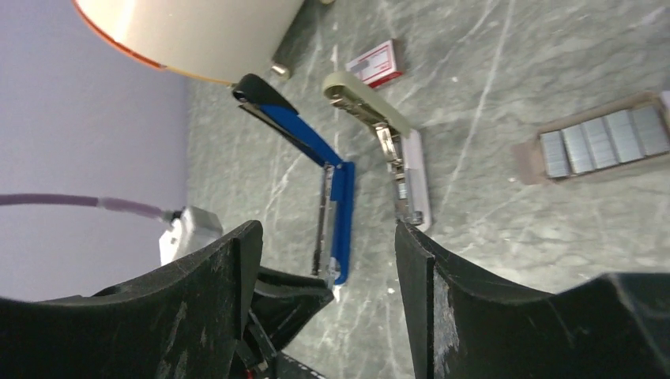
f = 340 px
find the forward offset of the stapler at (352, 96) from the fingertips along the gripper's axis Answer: Approx. 0.158 meters
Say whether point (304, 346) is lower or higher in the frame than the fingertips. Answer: Lower
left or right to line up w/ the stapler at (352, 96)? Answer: Right
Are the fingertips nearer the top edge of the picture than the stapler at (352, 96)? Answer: No
